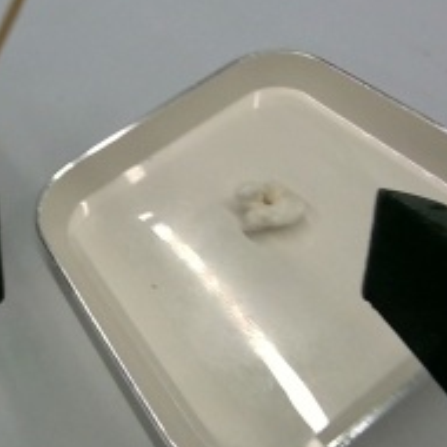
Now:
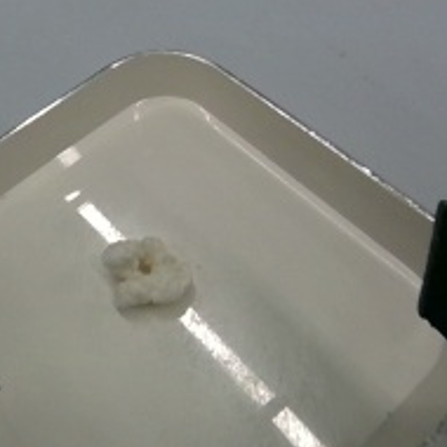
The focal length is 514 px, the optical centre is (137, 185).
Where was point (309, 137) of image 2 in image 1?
[397, 108]
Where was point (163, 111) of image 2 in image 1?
[276, 98]
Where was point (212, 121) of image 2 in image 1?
[317, 104]
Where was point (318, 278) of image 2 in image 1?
hidden
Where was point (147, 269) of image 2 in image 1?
[269, 202]
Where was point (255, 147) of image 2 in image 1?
[353, 122]
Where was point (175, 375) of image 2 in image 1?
[290, 278]
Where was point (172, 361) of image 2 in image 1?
[288, 268]
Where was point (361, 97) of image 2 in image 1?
[444, 86]
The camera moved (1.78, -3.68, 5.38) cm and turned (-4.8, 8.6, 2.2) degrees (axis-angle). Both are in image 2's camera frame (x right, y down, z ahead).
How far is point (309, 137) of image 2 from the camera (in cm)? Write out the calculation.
In image 1: (397, 108)
Lens distortion: small
With the camera's turn undone = (397, 108) rotated by (4.8, -8.6, -2.2) degrees = (306, 61)
Shift in y = 61 - 137 = -76 px
Pixels from centre = 61 - 185 = -124 px
Depth = (focal length × move down - pixels from centre × move ahead) / shift = (514 × (-3.68) - (-124) × 5.38) / (-76) = (-1891.52 - (-667.12)) / (-76) = -1224.4 / (-76) = 16.1 cm
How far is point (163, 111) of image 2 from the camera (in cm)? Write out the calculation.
In image 1: (276, 98)
Lens distortion: small
With the camera's turn undone = (276, 98) rotated by (4.8, -8.6, -2.2) degrees = (193, 52)
Shift in y = 52 - 111 = -59 px
Pixels from centre = 52 - 185 = -133 px
Depth = (focal length × move down - pixels from centre × move ahead) / shift = (514 × (-3.68) - (-133) × 5.38) / (-59) = (-1891.52 - (-715.54)) / (-59) = -1175.98 / (-59) = 19.9 cm
